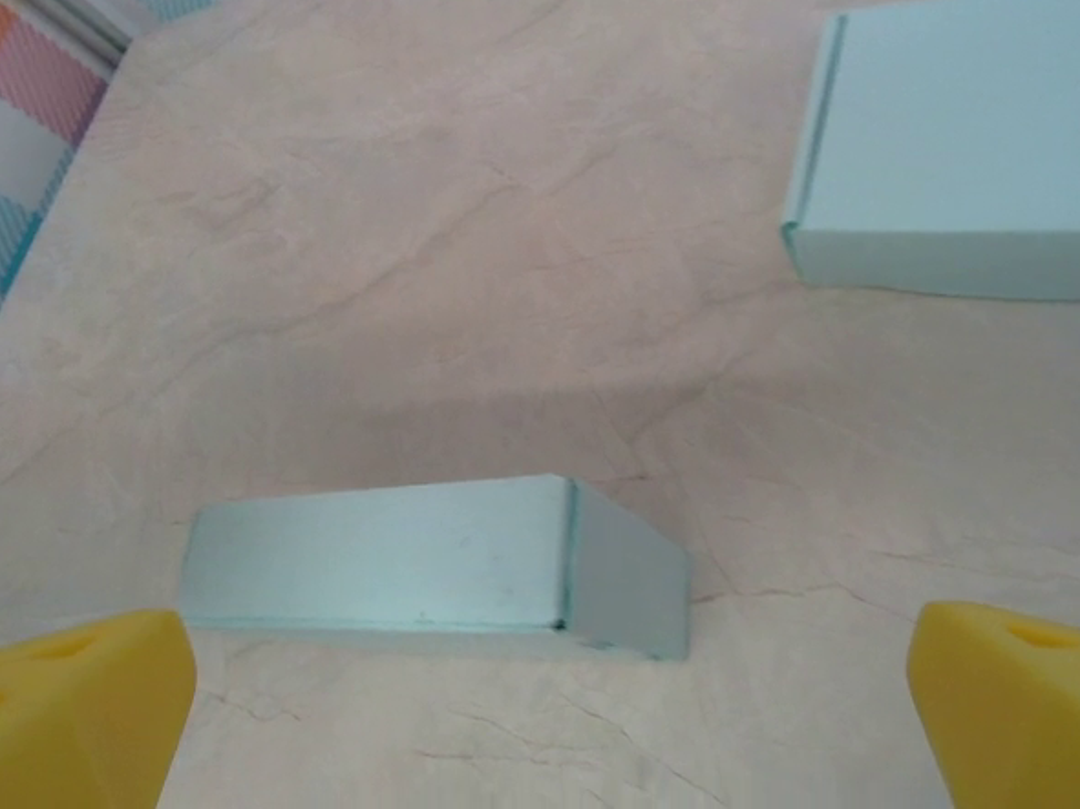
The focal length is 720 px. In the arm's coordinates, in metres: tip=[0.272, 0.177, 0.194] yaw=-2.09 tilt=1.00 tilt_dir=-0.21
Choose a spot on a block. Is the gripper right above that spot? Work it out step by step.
Block: at (534, 567)
Going straight down, the gripper lands at: (784, 701)
Offset right in the image ≈ -0.042 m
Offset up in the image ≈ 0.029 m
Image right, in the arm's axes = (cos(yaw), sin(yaw)) = (cos(-2.09), sin(-2.09)) = (-0.496, -0.868)
Image up, in the arm's axes = (-sin(yaw), cos(yaw)) = (0.868, -0.496)
Move = offset right * image right + offset up * image up = -0.042 * (-0.496, -0.868) + 0.029 * (0.868, -0.496) = (0.046, 0.022) m
New position = tip + move = (0.272, 0.177) + (0.046, 0.022) = (0.318, 0.199) m
Length of the move = sqrt(0.046^2 + 0.022^2) = 0.051 m
Lined up (within 0.02 m)? 0.051 >= 0.02, so no
